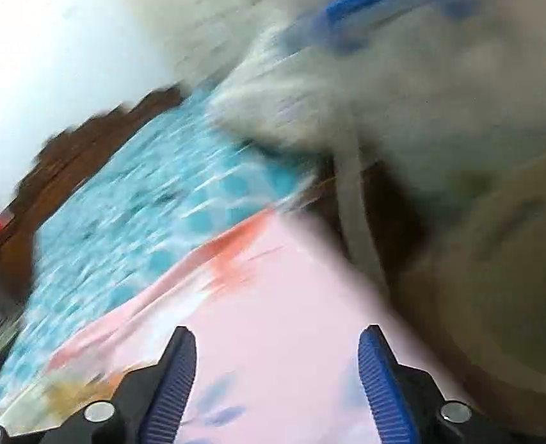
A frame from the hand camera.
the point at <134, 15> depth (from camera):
220.7 centimeters.
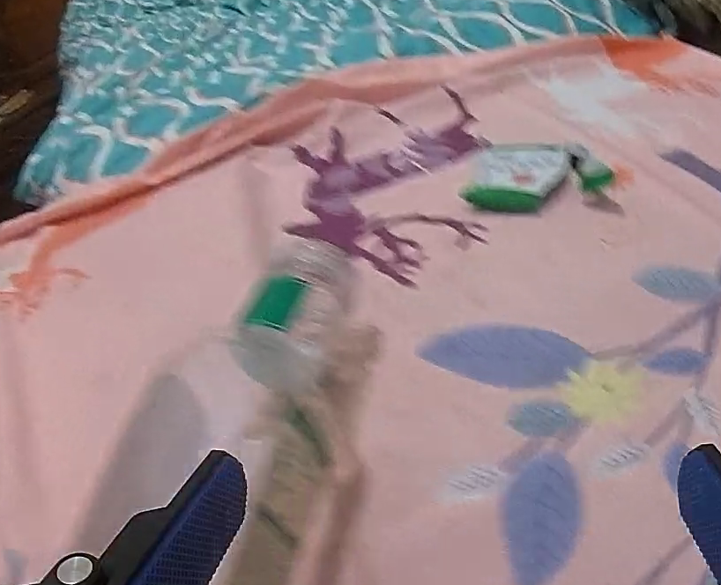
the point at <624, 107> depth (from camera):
40.2 centimeters.
